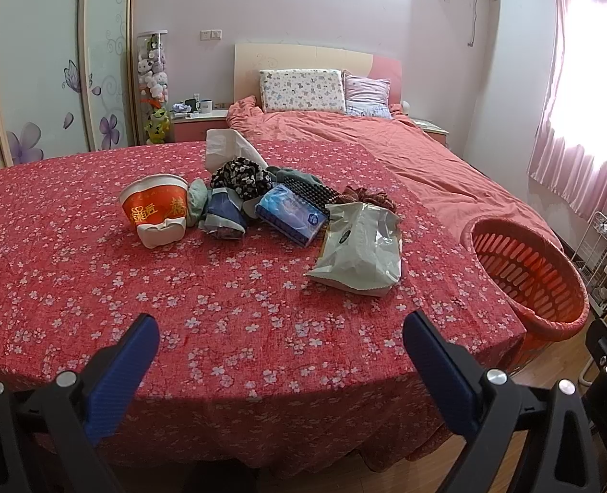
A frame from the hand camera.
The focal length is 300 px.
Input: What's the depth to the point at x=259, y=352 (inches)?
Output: ~8.6 inches
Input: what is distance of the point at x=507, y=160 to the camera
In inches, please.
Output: ~92.7 inches
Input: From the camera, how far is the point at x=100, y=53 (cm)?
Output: ~121.8 centimeters
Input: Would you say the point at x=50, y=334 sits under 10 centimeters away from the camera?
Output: No
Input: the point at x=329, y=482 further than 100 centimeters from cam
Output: No
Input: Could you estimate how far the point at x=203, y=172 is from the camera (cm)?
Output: ~47.8 centimeters
